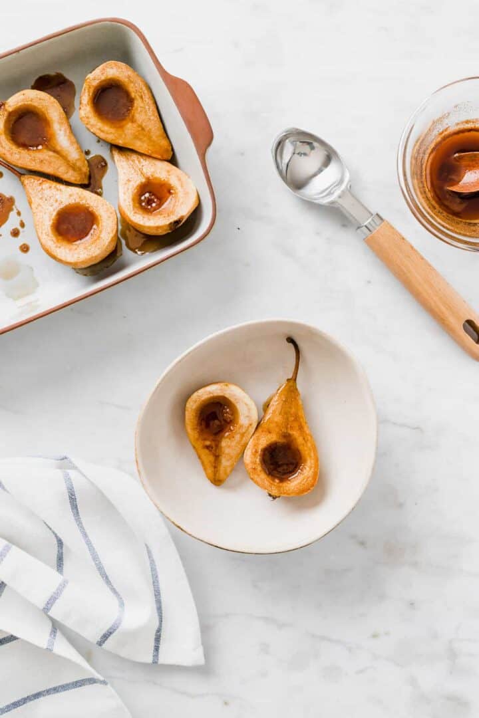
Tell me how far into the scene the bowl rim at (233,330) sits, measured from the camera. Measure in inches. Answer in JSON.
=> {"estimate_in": 28.0}
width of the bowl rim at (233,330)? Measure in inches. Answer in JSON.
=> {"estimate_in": 6.7}
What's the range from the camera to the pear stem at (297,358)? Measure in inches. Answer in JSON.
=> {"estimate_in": 29.0}
